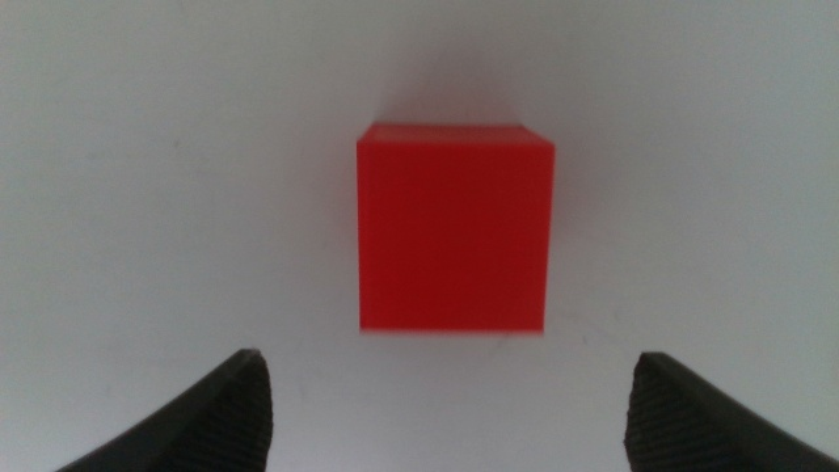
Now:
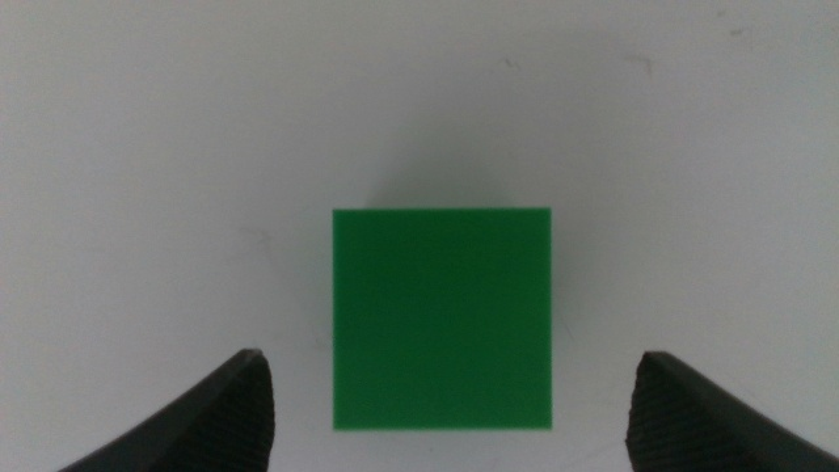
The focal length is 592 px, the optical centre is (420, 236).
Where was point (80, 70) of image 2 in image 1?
out of view
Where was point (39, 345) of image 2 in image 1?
out of view
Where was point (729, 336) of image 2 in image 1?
out of view
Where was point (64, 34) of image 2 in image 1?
out of view
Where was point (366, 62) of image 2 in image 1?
out of view
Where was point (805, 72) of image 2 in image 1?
out of view
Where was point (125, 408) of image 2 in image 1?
out of view
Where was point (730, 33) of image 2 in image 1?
out of view
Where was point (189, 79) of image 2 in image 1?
out of view
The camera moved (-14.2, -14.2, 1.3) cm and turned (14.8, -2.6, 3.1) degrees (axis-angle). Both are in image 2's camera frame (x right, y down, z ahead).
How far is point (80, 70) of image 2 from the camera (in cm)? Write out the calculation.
In image 1: out of view, so can't triangulate
Estimated depth ≈ 17.9 cm
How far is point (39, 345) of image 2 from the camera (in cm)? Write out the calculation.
In image 1: out of view, so can't triangulate
Estimated depth ≈ 18.2 cm
